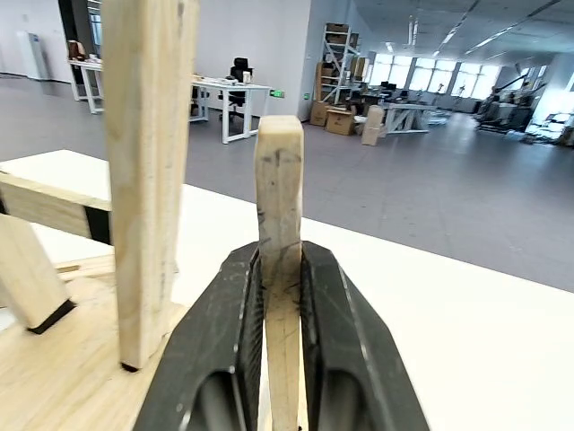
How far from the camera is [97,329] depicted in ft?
0.764

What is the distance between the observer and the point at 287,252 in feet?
0.266

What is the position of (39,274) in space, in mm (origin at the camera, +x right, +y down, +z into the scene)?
(-196, 33, 219)

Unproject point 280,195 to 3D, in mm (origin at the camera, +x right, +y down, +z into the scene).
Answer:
(-1, -11, 77)

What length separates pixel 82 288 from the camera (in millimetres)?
270

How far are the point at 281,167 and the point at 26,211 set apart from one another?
189mm

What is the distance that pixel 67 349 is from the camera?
0.214 meters

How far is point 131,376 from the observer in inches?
7.90

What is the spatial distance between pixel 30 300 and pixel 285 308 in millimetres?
236

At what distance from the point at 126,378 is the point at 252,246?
18.2 cm

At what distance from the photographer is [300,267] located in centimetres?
8.4

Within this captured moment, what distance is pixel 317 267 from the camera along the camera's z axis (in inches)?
3.14

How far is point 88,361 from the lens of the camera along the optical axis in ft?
0.683

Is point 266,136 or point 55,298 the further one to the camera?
point 55,298

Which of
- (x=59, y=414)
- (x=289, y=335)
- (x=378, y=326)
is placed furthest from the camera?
(x=59, y=414)

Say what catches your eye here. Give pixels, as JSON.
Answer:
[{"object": "upright leg", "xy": [147, 180]}]

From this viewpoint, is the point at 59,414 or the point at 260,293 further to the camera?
the point at 59,414

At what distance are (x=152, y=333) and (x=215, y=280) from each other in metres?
0.150
